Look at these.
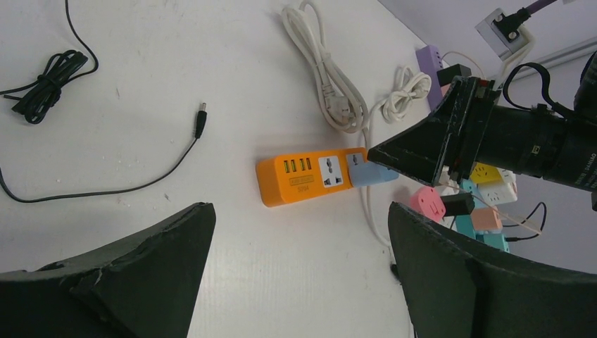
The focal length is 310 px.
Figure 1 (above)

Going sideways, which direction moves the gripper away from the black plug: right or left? Right
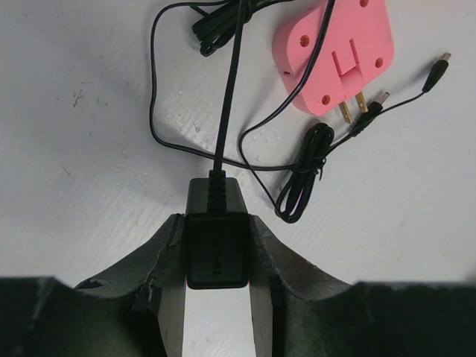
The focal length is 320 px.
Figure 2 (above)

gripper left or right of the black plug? Left
